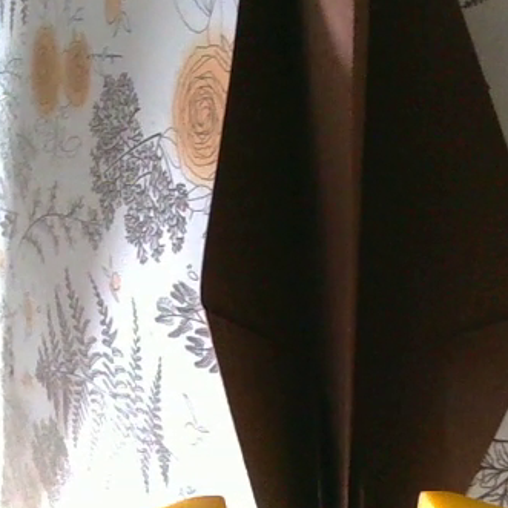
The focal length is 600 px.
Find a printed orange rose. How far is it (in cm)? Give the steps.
Pixel: (204, 79)
Edge pixels: (189, 177), (208, 45)
Size in pixels = √((208 - 189)² + (177 - 45)²) = 133 px
True size ≈ 3.9 cm
Distance = focal length · true size / size in pixels = 600 · 3.9 / 133 = 17.6 cm
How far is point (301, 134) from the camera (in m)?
0.10
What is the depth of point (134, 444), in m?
0.24
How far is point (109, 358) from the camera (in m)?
0.25
